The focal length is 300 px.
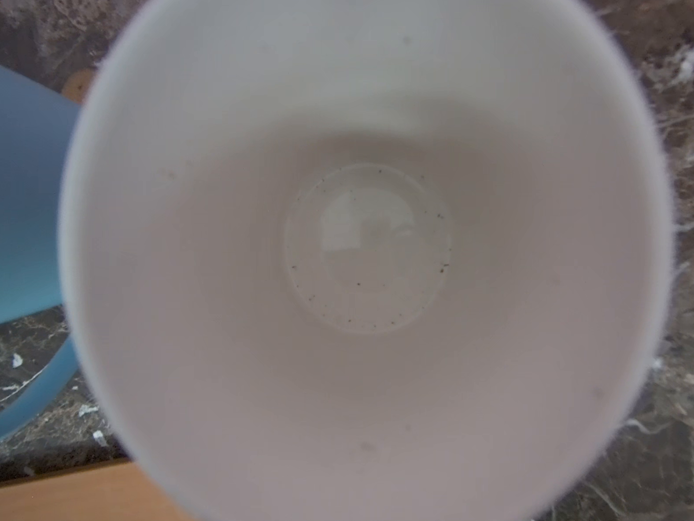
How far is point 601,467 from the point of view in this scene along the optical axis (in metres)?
0.170

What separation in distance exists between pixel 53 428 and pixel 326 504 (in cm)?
24.3

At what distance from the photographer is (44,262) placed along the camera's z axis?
93 millimetres

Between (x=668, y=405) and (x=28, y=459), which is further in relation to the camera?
(x=28, y=459)

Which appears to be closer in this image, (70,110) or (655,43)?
(70,110)

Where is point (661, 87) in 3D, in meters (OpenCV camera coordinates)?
(0.163, -0.084, 0.147)

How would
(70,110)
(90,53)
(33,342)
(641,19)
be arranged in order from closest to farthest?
(70,110) < (641,19) < (90,53) < (33,342)

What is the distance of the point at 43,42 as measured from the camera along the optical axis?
0.173m

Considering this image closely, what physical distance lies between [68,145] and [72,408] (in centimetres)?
17.8

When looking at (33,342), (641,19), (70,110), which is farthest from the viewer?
(33,342)

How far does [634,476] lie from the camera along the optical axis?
0.169 metres

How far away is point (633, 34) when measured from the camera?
14.5 cm

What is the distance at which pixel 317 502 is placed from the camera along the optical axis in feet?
0.174

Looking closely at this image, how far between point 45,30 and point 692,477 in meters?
0.443

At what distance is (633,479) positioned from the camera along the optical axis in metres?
0.169

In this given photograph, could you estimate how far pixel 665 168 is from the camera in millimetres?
151

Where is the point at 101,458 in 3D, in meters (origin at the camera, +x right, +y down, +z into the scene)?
(-0.158, 0.120, 0.198)

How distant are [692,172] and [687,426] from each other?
0.450ft

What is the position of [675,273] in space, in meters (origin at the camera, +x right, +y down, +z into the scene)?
(0.182, 0.007, 0.155)

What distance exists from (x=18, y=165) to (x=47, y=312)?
156 millimetres

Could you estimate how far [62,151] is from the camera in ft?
0.317
